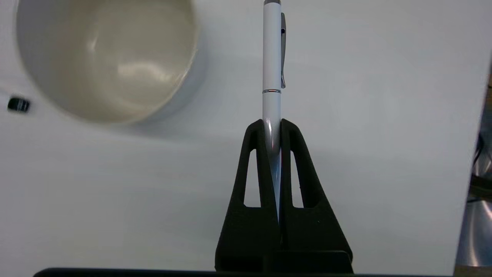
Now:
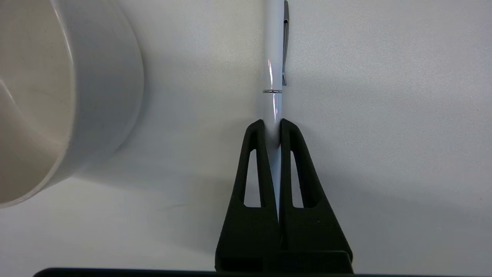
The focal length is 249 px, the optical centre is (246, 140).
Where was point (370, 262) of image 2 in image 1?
[357, 198]
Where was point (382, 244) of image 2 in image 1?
[363, 182]
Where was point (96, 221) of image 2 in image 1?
[138, 187]
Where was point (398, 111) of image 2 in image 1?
[362, 87]
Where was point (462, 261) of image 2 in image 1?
[416, 188]
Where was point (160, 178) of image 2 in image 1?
[196, 145]
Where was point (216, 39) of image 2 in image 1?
[240, 43]
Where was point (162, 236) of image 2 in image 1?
[196, 194]
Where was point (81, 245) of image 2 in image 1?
[122, 210]
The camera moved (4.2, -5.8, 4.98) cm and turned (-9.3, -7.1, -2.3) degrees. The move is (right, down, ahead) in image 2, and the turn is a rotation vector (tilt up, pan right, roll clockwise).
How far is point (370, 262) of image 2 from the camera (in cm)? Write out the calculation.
Same point in image 1: (357, 198)
Lens distortion: small
Corrected for the turn = (357, 198) rotated by (9.3, 7.1, 2.3) degrees = (391, 164)
Disparity in y = 164 - 262 = -98 px
Pixels from centre = 164 - 140 = 24 px
Depth = (focal length · move down - pixels from centre · move ahead) / disparity = (249 · (-5.8) - 24 · 4.98) / (-98) = (-1444.2 - 119.52) / (-98) = -1563.72 / (-98) = 16.0 cm
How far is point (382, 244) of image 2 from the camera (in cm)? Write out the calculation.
Same point in image 1: (363, 182)
Lens distortion: small
Corrected for the turn = (363, 182) rotated by (9.3, 7.1, 2.3) degrees = (400, 148)
Disparity in y = 148 - 244 = -96 px
Pixels from centre = 148 - 140 = 8 px
Depth = (focal length · move down - pixels from centre · move ahead) / disparity = (249 · (-5.8) - 8 · 4.98) / (-96) = (-1444.2 - 39.84) / (-96) = -1484.04 / (-96) = 15.5 cm
